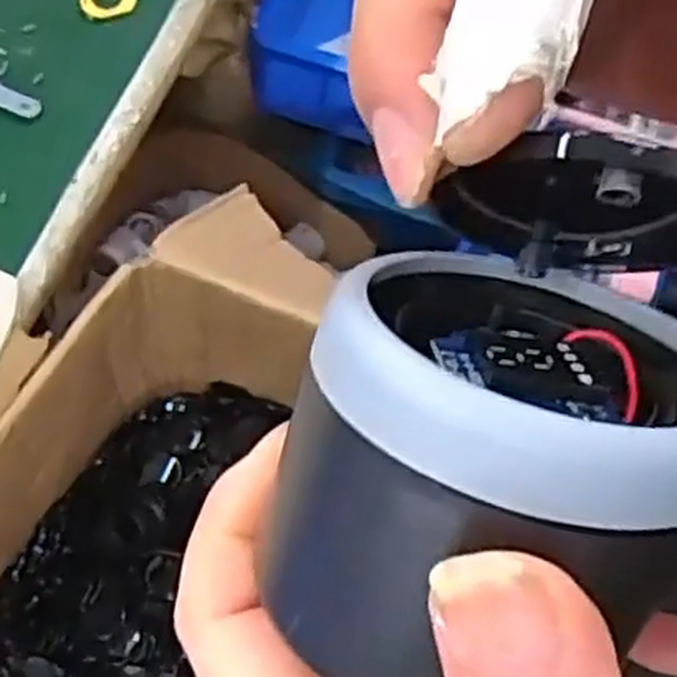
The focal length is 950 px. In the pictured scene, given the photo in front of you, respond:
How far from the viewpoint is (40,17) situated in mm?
671

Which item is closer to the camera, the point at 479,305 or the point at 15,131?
the point at 479,305

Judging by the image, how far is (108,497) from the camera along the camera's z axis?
75.4 centimetres

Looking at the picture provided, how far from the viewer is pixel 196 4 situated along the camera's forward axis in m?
0.699

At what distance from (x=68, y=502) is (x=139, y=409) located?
0.101 metres

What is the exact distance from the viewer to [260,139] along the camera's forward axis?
46.17 inches

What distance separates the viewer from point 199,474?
803 mm

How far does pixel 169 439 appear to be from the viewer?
80.8 centimetres

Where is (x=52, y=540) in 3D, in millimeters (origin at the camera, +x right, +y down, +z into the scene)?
(-234, 165, 743)

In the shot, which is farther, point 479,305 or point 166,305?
point 166,305

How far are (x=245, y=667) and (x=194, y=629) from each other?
0.011m

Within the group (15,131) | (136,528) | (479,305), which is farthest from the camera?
(136,528)

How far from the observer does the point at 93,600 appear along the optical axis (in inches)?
28.88

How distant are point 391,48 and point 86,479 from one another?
2.201 ft

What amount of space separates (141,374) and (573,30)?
0.692 m

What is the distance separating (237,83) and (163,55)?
441mm

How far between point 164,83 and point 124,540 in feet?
1.154

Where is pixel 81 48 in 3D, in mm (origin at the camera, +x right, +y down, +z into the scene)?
(-182, -202, 677)

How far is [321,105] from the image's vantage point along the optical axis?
112.5 cm

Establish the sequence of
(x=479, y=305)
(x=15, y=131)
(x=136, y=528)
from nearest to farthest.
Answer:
(x=479, y=305)
(x=15, y=131)
(x=136, y=528)

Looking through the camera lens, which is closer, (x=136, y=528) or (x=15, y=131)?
(x=15, y=131)

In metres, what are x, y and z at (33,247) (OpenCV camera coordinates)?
(-0.196, -0.059, 0.600)

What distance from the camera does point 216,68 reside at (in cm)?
109.3
